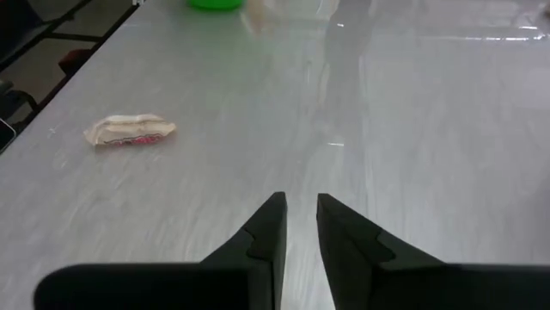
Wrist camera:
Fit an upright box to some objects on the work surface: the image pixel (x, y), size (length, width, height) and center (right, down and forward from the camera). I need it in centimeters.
1. white candy wrapper: [119, 130], [8.0, 2.2, 2.1], [-13.3, -2.1, 26.2] cm

